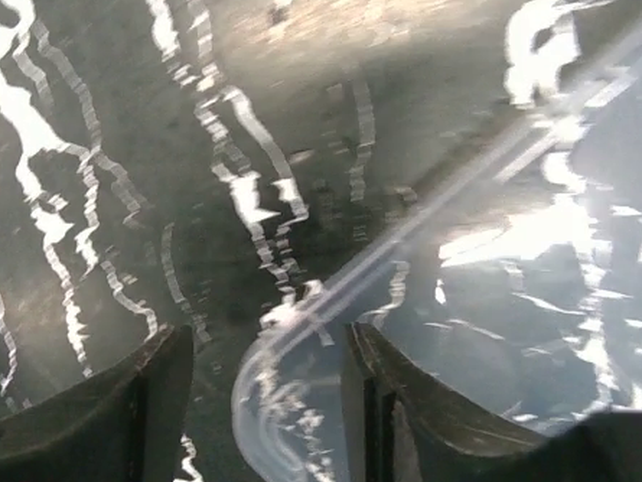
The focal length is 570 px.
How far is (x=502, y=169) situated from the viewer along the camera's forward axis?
0.17 meters

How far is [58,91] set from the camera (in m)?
0.17

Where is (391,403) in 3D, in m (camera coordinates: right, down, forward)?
(0.011, 0.026, 0.090)

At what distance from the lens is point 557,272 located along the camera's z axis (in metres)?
0.17

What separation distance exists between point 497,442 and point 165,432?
0.07m

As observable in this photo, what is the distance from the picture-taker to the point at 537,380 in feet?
0.60

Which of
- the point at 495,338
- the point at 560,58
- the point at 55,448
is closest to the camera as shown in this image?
the point at 55,448

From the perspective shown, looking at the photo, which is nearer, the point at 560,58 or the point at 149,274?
the point at 560,58

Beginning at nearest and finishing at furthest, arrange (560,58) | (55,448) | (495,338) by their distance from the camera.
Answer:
(55,448)
(560,58)
(495,338)

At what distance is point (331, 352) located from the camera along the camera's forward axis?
0.18m

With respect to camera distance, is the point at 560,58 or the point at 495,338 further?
the point at 495,338

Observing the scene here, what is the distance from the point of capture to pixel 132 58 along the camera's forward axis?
0.16 metres

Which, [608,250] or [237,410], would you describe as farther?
[237,410]

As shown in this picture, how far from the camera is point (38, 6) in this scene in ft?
0.53

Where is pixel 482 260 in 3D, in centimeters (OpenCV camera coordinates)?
(4.9, 0.6, 17.4)

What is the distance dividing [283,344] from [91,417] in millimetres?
109

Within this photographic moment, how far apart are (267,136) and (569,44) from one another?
0.280ft

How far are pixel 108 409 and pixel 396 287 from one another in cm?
11.0

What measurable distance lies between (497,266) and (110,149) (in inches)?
4.82

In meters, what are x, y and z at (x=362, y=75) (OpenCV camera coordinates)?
(0.012, -0.046, 0.161)

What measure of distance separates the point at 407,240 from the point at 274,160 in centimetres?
4.6

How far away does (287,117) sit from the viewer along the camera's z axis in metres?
0.17

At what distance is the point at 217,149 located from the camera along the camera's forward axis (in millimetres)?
169
